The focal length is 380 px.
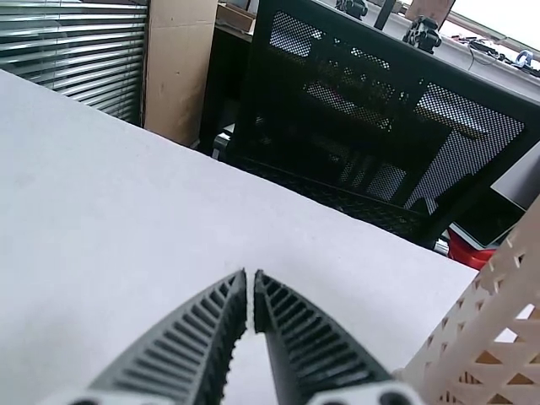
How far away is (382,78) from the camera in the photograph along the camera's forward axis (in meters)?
0.510

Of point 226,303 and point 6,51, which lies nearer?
point 226,303

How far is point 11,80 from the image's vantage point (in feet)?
1.310

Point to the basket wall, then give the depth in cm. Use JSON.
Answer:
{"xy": [482, 337], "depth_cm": 17.7}

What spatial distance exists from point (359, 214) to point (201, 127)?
0.854 meters

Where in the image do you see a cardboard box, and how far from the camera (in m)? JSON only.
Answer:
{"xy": [177, 59], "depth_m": 1.030}

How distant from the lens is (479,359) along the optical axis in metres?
0.182

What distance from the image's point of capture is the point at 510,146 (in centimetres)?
54.6

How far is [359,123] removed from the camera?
572mm

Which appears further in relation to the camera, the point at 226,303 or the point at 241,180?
the point at 241,180

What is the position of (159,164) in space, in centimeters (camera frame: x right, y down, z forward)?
(-10.8, -3.7, 36.7)

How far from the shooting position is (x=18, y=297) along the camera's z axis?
21.1 cm

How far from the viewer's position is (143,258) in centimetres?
26.6

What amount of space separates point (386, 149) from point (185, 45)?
707 mm

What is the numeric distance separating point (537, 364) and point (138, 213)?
26.7 cm

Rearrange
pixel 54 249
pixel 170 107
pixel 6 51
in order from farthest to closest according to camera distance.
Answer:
pixel 170 107 → pixel 6 51 → pixel 54 249

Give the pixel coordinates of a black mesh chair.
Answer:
[380,126]

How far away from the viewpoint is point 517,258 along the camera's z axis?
0.561 feet

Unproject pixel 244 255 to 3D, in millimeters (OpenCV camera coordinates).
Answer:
(-22, 41, 305)

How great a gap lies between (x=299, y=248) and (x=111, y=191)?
6.54 inches
